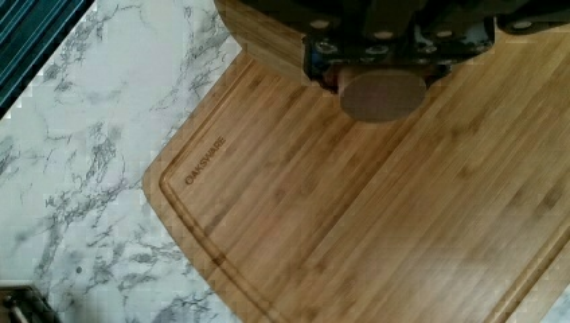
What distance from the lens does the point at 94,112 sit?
0.417 meters

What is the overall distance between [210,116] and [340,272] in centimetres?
17.0

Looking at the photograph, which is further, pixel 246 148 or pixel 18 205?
pixel 18 205

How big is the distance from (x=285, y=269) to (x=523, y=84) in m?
0.214

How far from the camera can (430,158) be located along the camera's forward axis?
0.967 feet

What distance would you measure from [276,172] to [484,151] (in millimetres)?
151

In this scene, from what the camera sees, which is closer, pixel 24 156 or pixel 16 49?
pixel 24 156

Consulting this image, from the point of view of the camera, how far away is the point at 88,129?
0.414m

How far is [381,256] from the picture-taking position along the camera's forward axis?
28.9 centimetres

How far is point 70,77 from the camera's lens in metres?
0.439

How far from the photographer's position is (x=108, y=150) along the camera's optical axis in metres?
0.400

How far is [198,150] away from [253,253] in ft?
0.332

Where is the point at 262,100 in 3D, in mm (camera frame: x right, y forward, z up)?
(-24, 346, 47)

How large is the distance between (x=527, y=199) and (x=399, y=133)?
9.3 centimetres

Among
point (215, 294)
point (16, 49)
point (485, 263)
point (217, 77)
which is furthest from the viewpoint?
point (16, 49)

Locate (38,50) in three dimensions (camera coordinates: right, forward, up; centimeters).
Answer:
(-28.4, 46.6, 12.0)

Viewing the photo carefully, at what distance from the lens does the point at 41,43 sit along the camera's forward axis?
467 millimetres

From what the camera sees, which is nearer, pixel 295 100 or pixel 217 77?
pixel 295 100

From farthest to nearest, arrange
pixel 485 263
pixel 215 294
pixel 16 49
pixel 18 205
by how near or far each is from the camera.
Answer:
pixel 16 49 > pixel 18 205 > pixel 215 294 > pixel 485 263

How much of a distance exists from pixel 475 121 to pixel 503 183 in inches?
1.83

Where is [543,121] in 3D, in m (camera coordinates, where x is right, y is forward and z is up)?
(0.170, 0.281, 0.024)

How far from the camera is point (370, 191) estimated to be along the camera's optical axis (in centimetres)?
30.1

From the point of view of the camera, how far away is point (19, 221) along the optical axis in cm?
41.3
